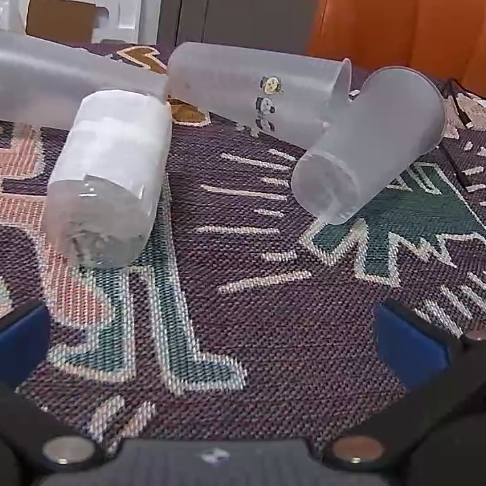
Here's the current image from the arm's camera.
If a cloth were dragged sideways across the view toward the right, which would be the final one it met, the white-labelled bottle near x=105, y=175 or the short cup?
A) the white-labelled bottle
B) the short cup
B)
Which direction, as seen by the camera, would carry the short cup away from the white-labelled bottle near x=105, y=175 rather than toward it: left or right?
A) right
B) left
A)
